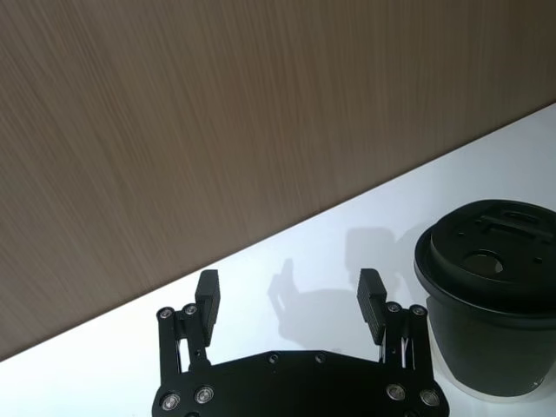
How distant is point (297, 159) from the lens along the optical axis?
0.406m

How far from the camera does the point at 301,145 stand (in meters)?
0.401

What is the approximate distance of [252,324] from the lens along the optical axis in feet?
1.017

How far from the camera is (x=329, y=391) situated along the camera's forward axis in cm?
11.1

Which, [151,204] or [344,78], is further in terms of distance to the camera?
[344,78]

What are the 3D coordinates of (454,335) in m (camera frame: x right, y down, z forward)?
(0.099, 0.070, 0.189)

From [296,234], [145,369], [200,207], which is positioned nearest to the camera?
[145,369]

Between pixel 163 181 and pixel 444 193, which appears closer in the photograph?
pixel 163 181

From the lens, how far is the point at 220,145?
14.01 inches

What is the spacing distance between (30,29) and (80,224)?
0.540ft

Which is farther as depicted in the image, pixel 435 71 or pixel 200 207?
pixel 435 71

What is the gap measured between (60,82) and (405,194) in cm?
38.6

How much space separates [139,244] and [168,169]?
0.282 feet

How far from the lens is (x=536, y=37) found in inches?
20.12

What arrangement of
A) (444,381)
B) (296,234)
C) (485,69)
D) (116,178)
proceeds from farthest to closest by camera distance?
(485,69) > (296,234) > (116,178) > (444,381)

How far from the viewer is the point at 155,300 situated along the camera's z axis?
1.200 ft

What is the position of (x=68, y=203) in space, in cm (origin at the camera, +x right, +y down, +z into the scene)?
(-19.2, -0.6, 31.1)

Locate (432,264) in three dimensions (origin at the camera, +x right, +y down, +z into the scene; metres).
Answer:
(0.085, 0.030, 0.186)

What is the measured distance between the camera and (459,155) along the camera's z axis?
19.57 inches

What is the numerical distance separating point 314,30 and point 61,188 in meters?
0.290

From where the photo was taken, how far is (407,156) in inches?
19.18

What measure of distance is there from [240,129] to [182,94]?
0.224 feet

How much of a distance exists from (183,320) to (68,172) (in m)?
0.220
